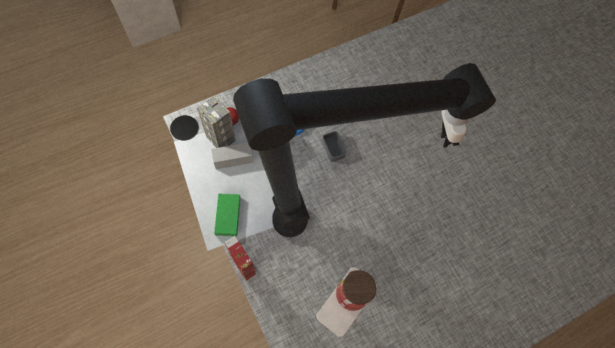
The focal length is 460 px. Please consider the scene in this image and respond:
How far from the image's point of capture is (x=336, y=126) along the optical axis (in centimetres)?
160.4

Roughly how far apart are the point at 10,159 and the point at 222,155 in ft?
5.048

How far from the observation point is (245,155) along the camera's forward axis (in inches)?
58.24

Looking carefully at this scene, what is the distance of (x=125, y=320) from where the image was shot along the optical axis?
2115 millimetres

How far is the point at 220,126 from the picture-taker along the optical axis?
55.37 inches

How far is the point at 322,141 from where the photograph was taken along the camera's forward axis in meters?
1.564

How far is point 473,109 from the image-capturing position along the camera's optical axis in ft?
3.315

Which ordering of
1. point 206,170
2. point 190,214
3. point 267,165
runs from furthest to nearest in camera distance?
point 190,214 → point 206,170 → point 267,165

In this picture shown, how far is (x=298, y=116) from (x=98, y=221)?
1828 mm

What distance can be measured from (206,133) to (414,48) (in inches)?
33.11

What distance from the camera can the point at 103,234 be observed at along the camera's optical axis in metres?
2.255

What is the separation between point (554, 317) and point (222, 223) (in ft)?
3.440

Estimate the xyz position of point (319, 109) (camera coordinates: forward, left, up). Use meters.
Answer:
(0.809, -0.021, 0.112)

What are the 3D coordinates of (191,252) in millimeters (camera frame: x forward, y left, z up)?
(2247, 565, -382)

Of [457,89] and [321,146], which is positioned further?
[321,146]

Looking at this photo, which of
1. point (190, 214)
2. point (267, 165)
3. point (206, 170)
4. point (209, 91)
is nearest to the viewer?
point (267, 165)

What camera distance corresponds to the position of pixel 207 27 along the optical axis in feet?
9.018

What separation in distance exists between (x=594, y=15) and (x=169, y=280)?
216.2 cm

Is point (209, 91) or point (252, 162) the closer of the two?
point (252, 162)

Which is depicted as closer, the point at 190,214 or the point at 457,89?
the point at 457,89

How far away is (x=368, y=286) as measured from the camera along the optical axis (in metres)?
1.076

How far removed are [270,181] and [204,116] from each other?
43.7 cm

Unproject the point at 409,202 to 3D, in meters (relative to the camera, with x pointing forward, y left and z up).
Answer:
(1.514, -0.333, -0.094)
